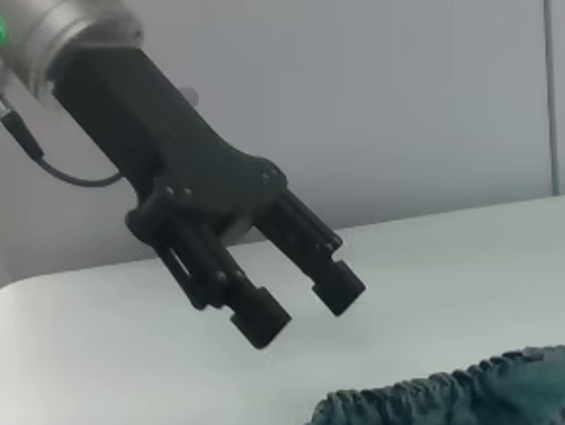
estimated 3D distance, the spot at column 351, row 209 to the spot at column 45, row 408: 11 in
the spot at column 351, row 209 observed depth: 32 in
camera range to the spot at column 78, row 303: 29 in
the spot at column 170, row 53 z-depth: 30 in
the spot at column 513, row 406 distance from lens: 18 in
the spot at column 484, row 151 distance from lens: 31 in
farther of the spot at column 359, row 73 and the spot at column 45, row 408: The spot at column 359, row 73
